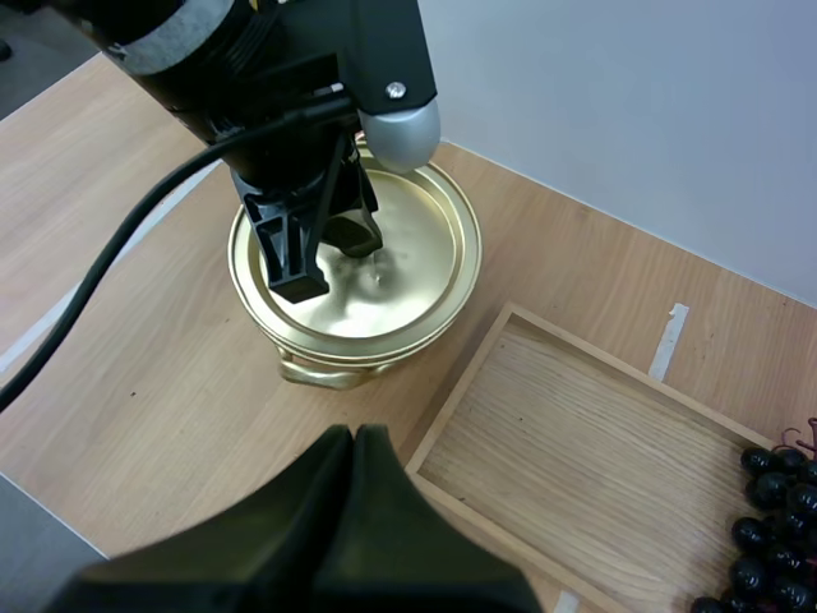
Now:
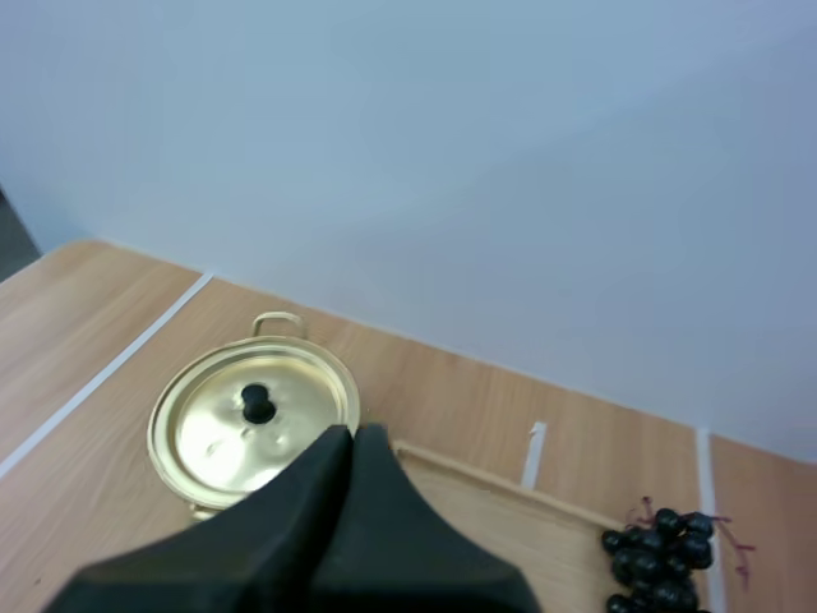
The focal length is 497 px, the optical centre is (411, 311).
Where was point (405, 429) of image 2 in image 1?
[518, 289]
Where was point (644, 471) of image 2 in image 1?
[805, 382]
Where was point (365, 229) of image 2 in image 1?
[505, 25]
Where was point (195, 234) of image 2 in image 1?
hidden
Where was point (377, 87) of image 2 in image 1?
out of view
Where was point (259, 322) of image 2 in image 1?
hidden
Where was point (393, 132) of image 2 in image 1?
out of view
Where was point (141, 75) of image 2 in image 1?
out of view
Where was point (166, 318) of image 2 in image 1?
hidden
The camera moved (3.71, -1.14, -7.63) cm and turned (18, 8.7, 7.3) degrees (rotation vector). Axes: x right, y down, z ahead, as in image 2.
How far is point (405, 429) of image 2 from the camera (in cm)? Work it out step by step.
In image 1: (518, 289)
Lens distortion: small
With the camera's turn undone = (518, 289) rotated by (-18, -8.7, -7.3) degrees = (449, 438)
Shift in x = 449 - 405 = 44 px
Pixels from centre = 449 - 411 = 38 px
Depth = (focal length × move right - pixels from centre × move ahead) / shift = (497 × 3.71 - 38 × (-7.63)) / 44 = (1843.87 - (-289.94)) / 44 = 2133.81 / 44 = 48.5 cm
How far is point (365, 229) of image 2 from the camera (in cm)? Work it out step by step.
In image 1: (505, 25)
Lens distortion: small
With the camera's turn undone = (505, 25) rotated by (-18, -8.7, -7.3) degrees = (399, 204)
Shift in x = 399 - 365 = 34 px
Pixels from centre = 399 - 411 = -12 px
Depth = (focal length × move right - pixels from centre × move ahead) / shift = (497 × 3.71 - (-12) × (-7.63)) / 34 = (1843.87 - 91.56) / 34 = 1752.31 / 34 = 51.5 cm
